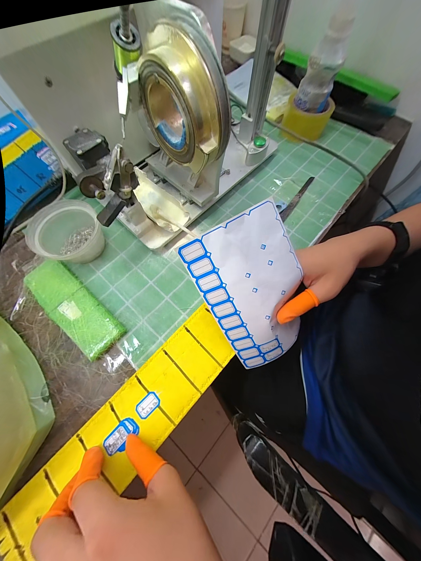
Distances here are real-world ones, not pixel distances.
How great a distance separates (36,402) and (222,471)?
0.856m

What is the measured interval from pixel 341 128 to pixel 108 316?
24.82 inches

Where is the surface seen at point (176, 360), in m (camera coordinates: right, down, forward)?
(-0.046, 0.107, 0.242)

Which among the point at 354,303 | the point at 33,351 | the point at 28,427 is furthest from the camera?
the point at 354,303

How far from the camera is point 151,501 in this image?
147 mm

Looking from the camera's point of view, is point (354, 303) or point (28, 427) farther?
point (354, 303)

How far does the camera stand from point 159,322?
0.269m

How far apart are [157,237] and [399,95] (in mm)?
670

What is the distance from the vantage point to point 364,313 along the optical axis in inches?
11.24

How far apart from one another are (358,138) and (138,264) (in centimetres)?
56.3

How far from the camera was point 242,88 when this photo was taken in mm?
457

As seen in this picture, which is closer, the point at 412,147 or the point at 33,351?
the point at 33,351

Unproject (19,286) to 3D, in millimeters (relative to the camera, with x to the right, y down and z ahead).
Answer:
(-306, 10, 289)

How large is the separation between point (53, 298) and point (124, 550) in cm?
27.7

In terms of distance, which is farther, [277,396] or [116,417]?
[277,396]

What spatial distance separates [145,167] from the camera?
0.339 m

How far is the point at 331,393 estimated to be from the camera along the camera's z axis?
276 millimetres

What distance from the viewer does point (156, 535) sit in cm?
13.1

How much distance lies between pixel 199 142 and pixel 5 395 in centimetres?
36.1

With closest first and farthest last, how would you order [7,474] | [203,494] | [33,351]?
[7,474] → [33,351] → [203,494]

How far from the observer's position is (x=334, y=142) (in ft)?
1.339

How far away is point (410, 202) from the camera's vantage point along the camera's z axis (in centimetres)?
46.5

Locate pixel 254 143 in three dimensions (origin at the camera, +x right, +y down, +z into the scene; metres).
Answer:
(0.082, -0.256, 0.336)
